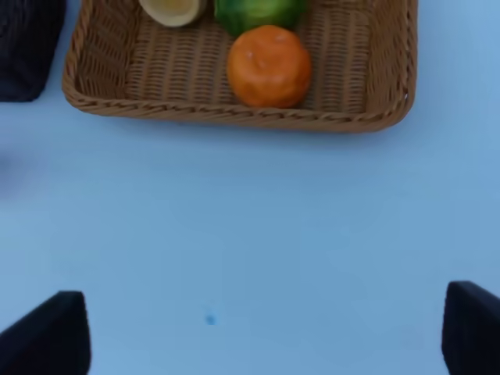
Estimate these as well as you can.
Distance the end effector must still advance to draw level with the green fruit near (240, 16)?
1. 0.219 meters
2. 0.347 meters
2. 0.347 meters
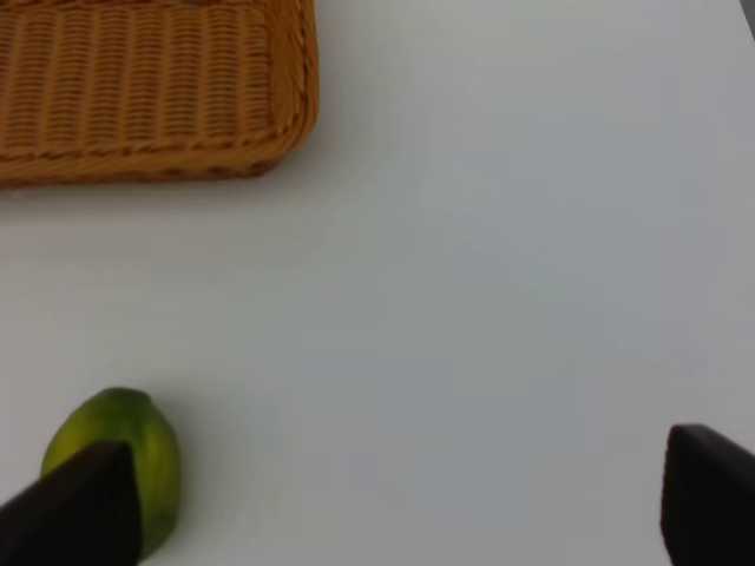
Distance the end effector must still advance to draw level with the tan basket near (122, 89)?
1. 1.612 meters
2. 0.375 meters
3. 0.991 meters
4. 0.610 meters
2. 0.375 meters
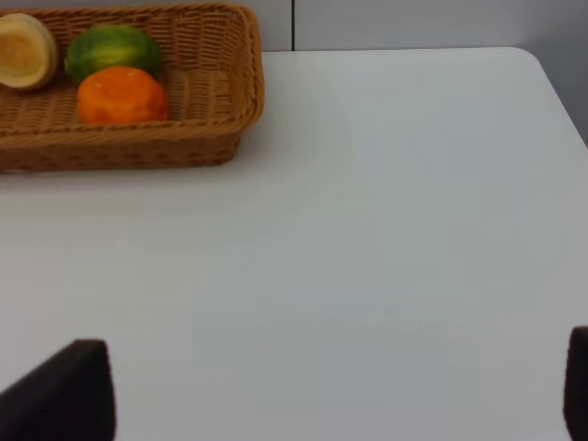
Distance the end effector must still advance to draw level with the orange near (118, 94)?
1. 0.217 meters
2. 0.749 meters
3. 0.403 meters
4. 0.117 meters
3. 0.403 meters
